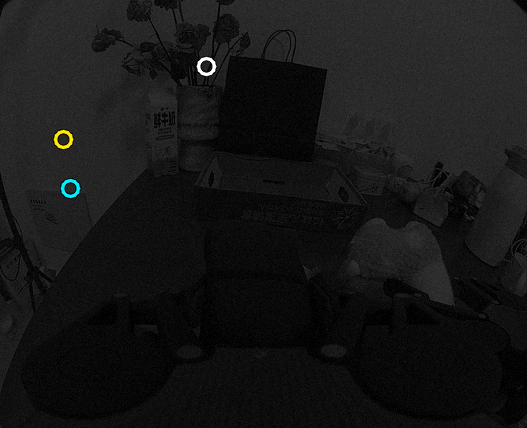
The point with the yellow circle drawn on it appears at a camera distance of 66 cm.
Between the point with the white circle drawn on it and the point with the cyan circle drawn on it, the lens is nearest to the point with the white circle drawn on it.
